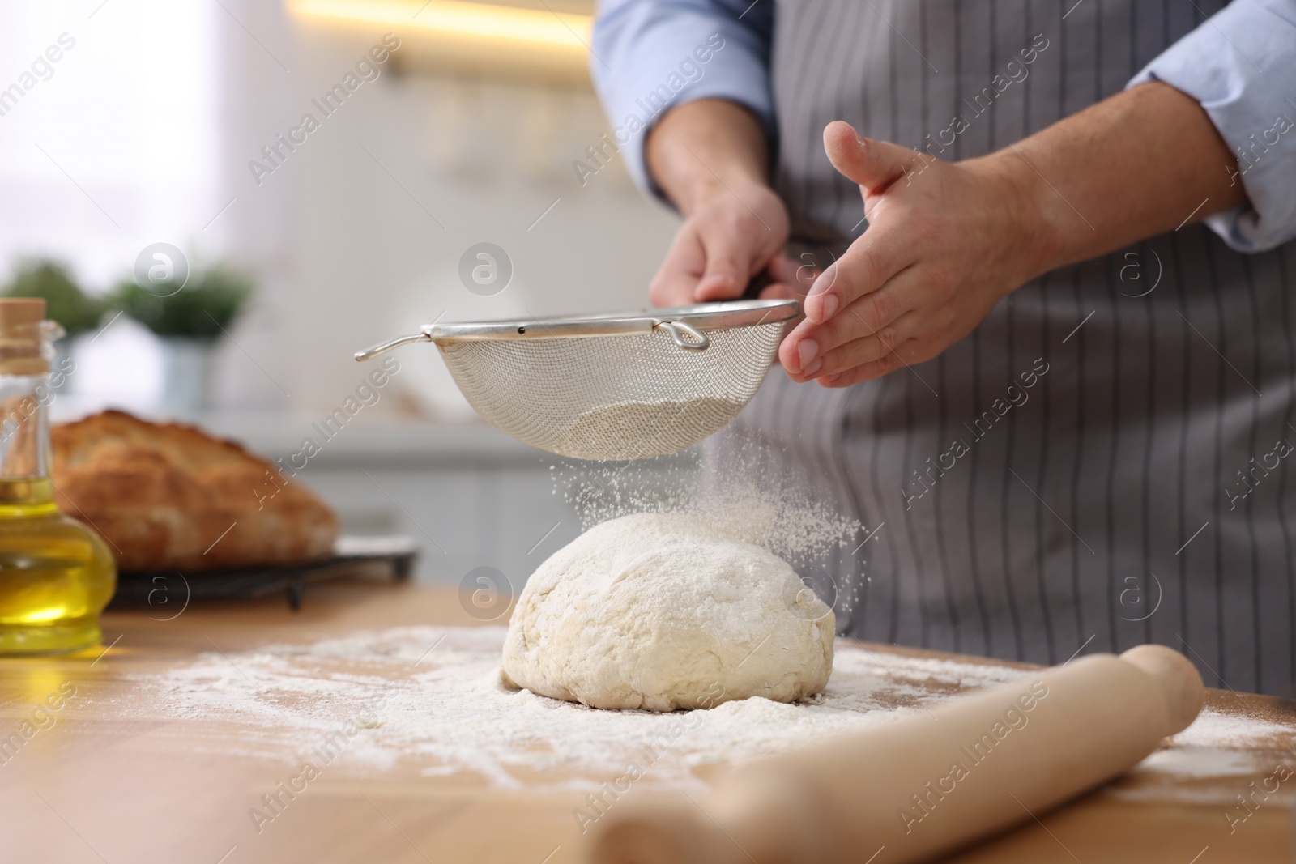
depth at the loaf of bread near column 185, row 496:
993 millimeters
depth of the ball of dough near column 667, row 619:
727 millimeters
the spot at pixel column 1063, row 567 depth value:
935 millimeters
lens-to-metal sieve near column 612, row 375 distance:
802 millimeters
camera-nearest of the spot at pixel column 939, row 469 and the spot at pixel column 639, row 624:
The spot at pixel column 639, row 624
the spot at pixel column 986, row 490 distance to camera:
946 millimeters
